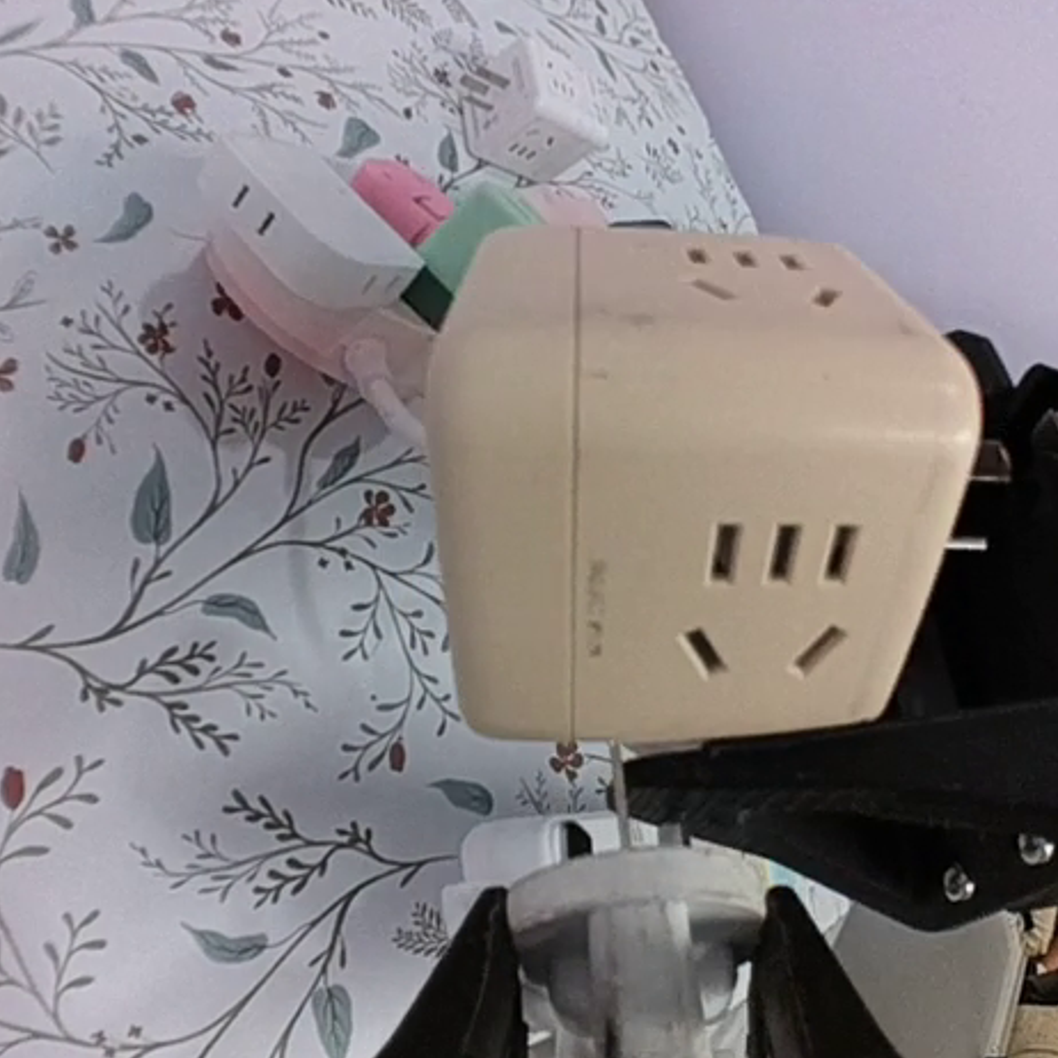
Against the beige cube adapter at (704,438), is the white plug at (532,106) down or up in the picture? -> Up.
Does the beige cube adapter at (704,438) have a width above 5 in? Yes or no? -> No.
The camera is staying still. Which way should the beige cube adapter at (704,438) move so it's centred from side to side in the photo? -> Left.
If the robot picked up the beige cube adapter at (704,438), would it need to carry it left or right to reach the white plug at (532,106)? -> Left.
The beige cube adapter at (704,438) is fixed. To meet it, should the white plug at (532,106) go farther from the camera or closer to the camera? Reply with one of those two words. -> Closer.
